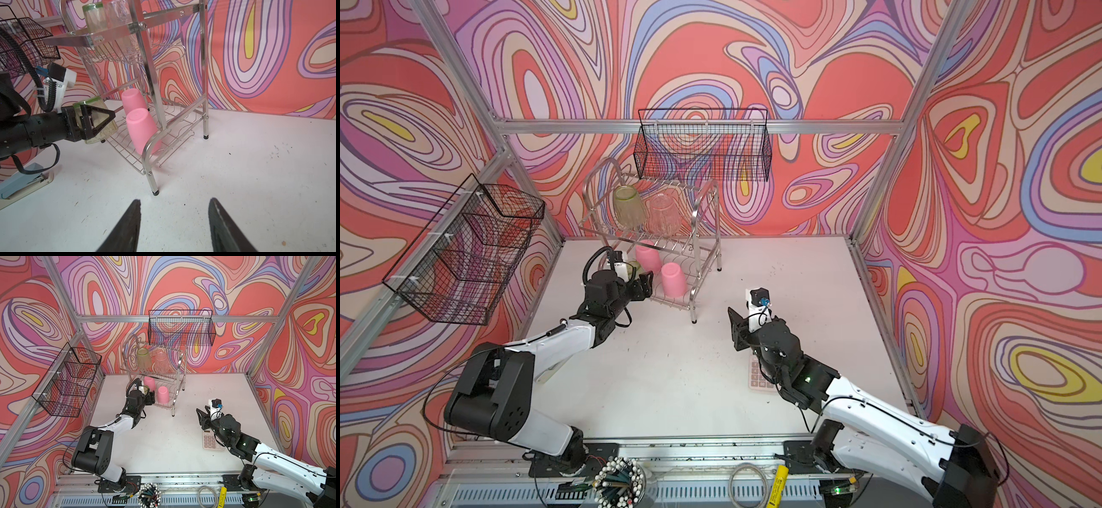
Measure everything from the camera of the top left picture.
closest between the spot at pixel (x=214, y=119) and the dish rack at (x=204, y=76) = The dish rack at (x=204, y=76).
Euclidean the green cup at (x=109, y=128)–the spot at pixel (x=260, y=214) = 38.0 cm.
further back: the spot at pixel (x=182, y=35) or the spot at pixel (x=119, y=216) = The spot at pixel (x=182, y=35).
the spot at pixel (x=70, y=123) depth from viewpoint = 28.2 cm.
